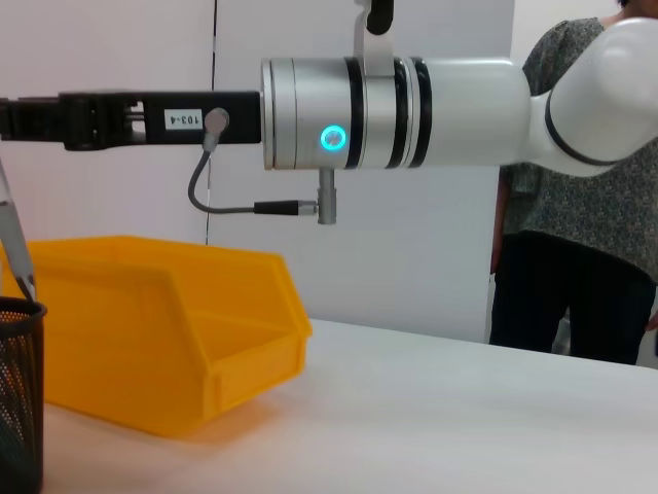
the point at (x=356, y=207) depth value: 0.85 m
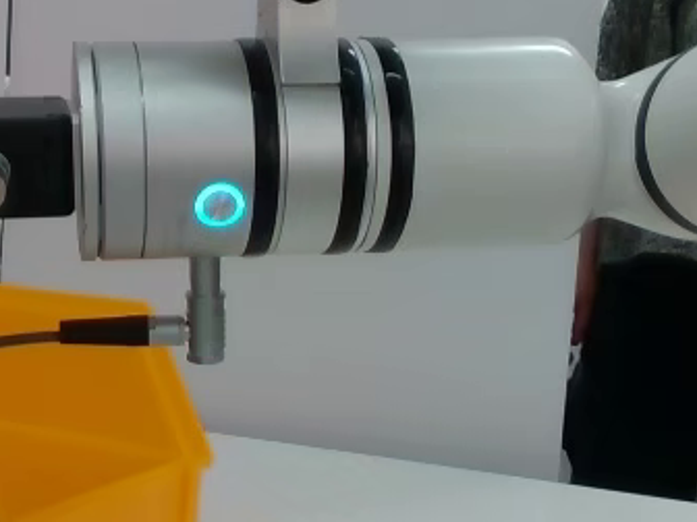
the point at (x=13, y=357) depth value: 0.54 m
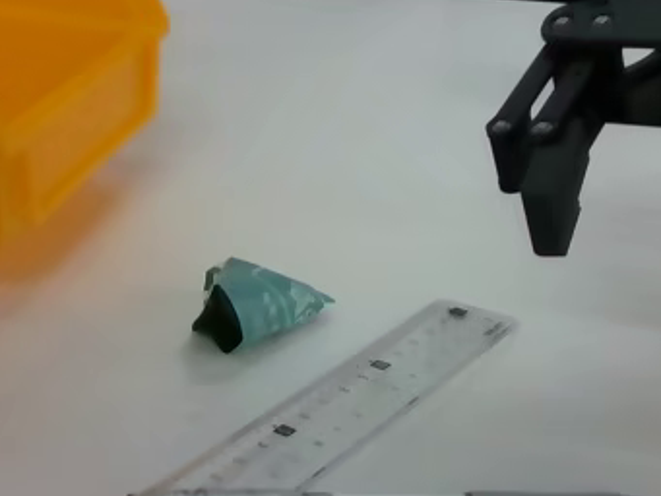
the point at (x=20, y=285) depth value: 0.40 m
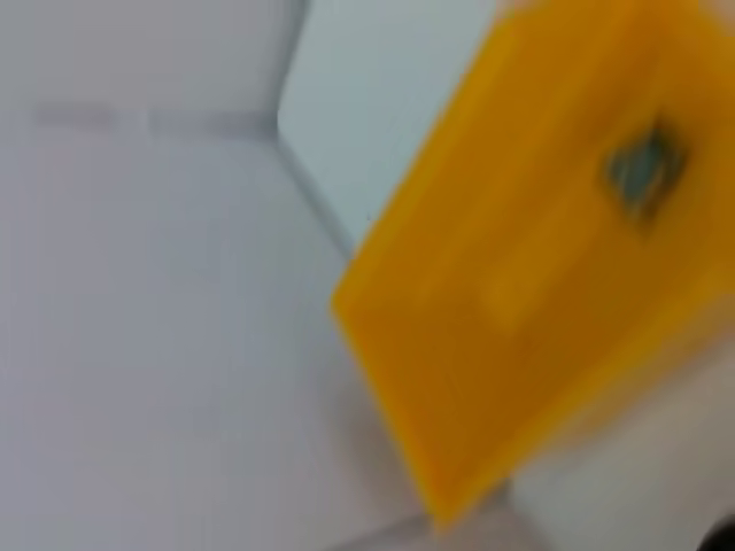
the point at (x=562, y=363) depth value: 0.43 m
